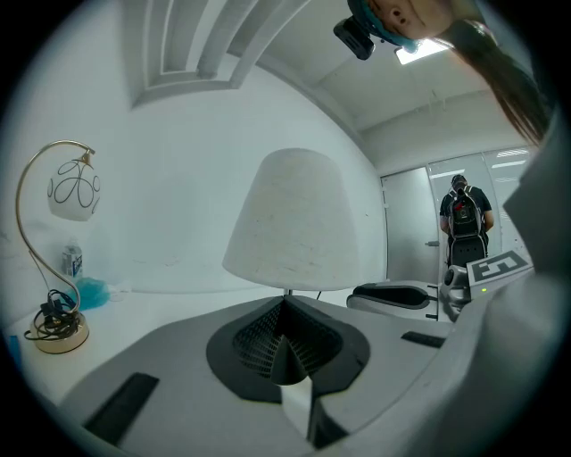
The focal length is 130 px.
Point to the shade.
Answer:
(290, 224)

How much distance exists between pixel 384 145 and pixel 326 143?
1.495 meters

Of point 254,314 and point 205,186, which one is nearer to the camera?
point 254,314

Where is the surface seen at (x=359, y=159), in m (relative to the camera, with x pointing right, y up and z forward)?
(1.004, 0.938, 1.557)

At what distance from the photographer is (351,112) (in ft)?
5.493

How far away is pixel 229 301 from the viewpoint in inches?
21.23

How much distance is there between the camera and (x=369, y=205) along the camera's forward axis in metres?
1.548

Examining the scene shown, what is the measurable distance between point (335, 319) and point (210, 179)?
0.636 meters

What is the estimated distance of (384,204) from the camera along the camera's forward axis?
1.942 metres

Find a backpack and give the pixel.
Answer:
(464, 219)

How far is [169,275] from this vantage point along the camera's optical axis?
0.412m

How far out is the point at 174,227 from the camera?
1.425 feet

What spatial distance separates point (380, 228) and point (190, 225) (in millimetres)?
2183

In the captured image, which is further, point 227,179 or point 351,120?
point 351,120

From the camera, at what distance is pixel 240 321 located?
64mm

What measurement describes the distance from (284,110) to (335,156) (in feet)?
2.070

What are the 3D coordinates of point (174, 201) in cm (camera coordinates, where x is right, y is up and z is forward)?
(-43.4, 10.9, 43.7)

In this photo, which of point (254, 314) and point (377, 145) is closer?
point (254, 314)

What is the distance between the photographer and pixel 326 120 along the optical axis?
46.35 inches
